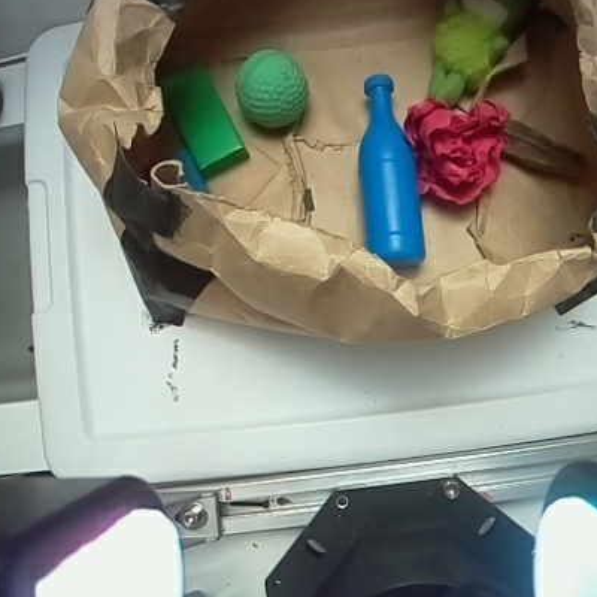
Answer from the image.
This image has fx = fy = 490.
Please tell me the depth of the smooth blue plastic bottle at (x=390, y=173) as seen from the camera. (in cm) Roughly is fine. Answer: The smooth blue plastic bottle at (x=390, y=173) sits about 27cm away.
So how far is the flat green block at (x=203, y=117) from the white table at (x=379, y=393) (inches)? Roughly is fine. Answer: About 8in apart.
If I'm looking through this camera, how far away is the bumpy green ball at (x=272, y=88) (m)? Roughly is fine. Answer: Approximately 0.27m.
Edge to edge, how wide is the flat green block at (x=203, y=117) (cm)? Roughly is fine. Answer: Something like 3cm.
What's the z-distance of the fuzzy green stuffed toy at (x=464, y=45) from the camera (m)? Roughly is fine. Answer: 0.27m from the camera.
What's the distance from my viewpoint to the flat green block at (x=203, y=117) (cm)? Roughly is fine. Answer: Looks like 28cm.
